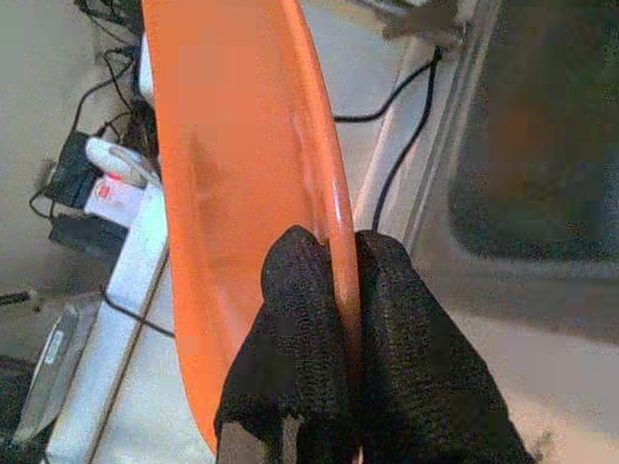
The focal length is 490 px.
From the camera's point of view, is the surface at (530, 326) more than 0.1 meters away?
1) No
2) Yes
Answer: 2
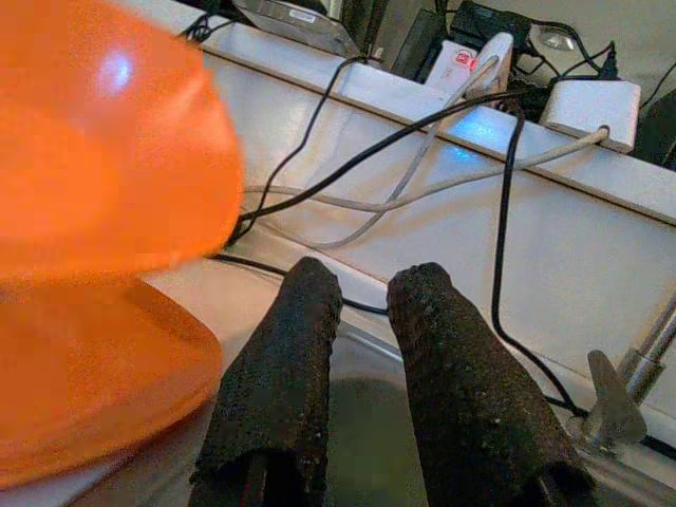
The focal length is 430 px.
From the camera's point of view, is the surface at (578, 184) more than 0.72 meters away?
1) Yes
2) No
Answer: 2
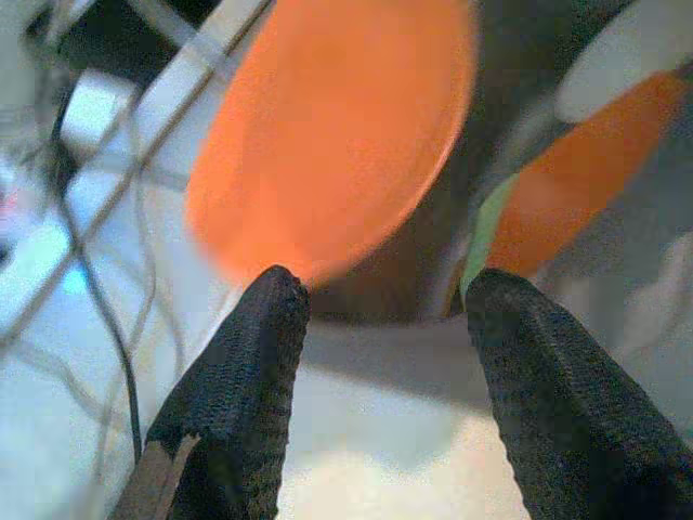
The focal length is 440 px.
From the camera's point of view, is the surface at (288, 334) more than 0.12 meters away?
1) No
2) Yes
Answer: 1
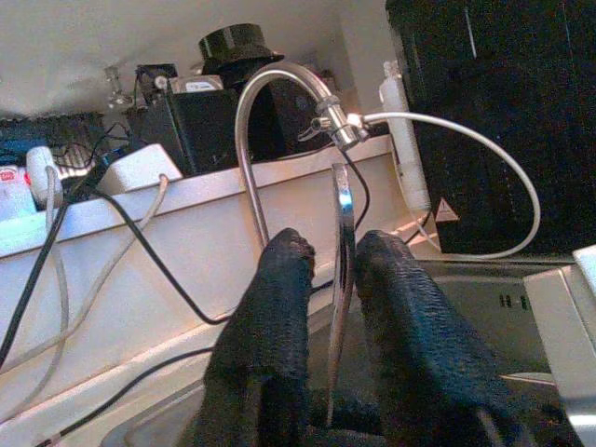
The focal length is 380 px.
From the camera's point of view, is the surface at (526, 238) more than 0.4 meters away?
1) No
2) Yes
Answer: 2
